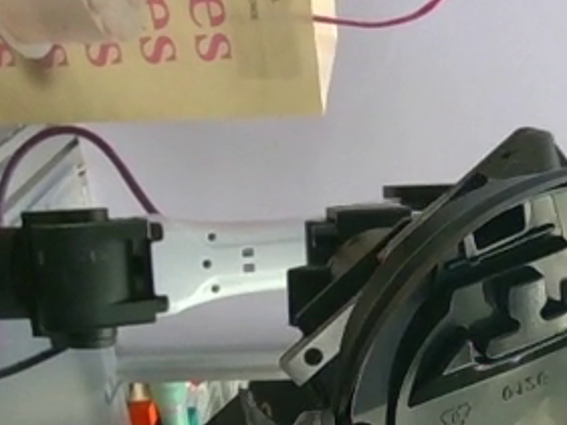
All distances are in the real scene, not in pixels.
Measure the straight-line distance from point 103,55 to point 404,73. 36.5 centimeters
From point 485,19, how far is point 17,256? 48.0 centimeters
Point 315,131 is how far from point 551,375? 70.8 centimeters
